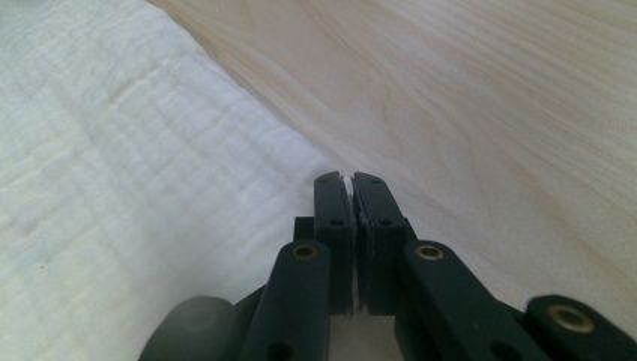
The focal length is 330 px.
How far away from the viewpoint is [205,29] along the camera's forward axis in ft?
0.556

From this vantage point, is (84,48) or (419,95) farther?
(84,48)

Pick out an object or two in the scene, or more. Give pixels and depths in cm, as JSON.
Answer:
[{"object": "cloth", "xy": [113, 187], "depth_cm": 13.1}]

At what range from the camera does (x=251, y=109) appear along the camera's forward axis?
139 millimetres

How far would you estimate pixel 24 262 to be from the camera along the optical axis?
122 millimetres

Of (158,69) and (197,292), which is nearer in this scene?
(197,292)

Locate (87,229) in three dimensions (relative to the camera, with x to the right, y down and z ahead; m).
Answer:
(-0.088, 0.019, 0.124)

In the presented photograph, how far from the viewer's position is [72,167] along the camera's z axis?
0.138 meters

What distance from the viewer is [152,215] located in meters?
0.122

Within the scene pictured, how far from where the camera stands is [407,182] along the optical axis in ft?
0.378

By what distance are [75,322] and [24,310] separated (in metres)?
0.022

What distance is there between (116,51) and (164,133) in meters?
0.066

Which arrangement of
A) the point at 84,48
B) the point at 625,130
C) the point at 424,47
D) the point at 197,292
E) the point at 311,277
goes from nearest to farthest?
the point at 311,277 < the point at 197,292 < the point at 625,130 < the point at 424,47 < the point at 84,48

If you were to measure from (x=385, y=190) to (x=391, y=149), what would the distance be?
3.8 centimetres

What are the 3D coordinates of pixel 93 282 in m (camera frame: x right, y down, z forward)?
(-0.079, 0.036, 0.114)

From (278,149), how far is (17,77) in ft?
0.532

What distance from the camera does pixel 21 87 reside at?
16.6 cm

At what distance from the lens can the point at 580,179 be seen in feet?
0.352
